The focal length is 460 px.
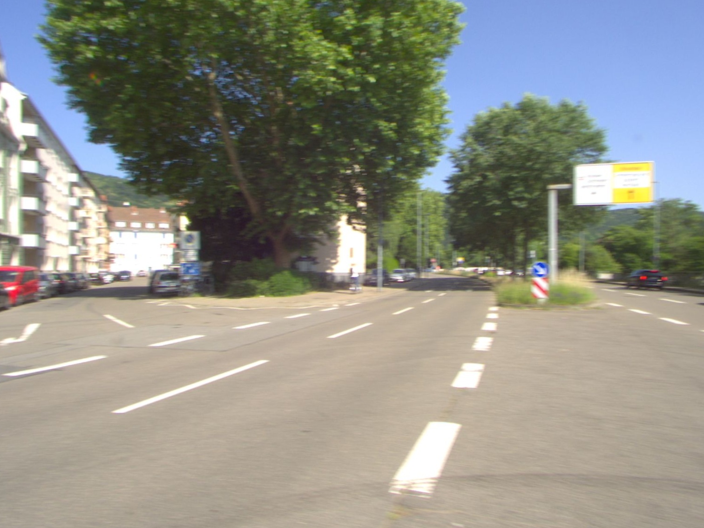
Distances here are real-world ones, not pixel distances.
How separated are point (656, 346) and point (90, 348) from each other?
11429mm

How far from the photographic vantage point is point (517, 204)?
2878cm

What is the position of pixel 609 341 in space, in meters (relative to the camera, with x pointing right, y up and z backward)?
(5.48, -1.58, -9.75)

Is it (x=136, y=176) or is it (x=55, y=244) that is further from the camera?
(x=55, y=244)

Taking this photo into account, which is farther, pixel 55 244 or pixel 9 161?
pixel 55 244

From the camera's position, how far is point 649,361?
25.4 feet

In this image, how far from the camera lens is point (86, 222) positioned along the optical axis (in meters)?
67.3

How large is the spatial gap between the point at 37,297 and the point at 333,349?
2148cm

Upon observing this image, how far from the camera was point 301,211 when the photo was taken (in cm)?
2334

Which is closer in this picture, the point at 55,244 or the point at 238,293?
the point at 238,293

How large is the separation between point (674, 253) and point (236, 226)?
42.5 metres

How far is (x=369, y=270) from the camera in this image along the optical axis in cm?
4451

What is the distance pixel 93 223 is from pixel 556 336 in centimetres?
8090

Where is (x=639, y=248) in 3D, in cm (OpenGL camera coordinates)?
(3479, 173, -5584)

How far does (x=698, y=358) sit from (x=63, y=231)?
56435 millimetres

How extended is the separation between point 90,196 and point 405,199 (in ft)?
175

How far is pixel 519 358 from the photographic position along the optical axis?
7732 mm

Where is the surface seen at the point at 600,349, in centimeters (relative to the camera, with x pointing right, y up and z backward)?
(476, -158, -877)

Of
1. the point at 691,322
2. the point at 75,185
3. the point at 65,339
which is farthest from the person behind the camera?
the point at 75,185

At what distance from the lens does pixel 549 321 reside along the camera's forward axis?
44.0ft

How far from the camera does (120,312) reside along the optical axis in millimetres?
16509

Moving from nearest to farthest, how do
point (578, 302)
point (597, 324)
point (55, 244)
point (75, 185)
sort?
1. point (597, 324)
2. point (578, 302)
3. point (55, 244)
4. point (75, 185)

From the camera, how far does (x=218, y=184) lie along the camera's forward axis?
26.9 m
